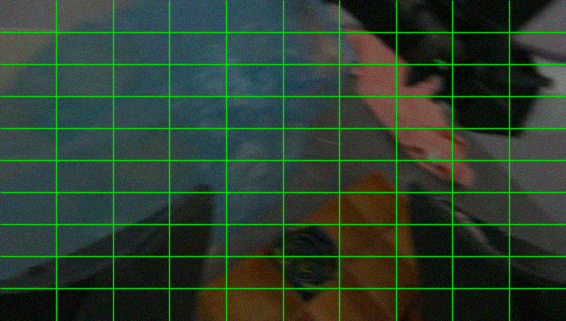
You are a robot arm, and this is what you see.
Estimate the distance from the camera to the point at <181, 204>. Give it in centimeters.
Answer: around 12.1 centimetres
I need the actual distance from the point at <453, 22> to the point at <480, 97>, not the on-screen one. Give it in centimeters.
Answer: around 6.4 centimetres
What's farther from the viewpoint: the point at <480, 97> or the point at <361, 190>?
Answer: the point at <361, 190>
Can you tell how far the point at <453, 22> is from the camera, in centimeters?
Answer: around 30.2 centimetres
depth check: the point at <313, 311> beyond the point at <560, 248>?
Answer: nope
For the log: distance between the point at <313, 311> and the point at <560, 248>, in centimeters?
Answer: around 55.4 centimetres
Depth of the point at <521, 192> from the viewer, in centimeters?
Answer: around 81.2 centimetres
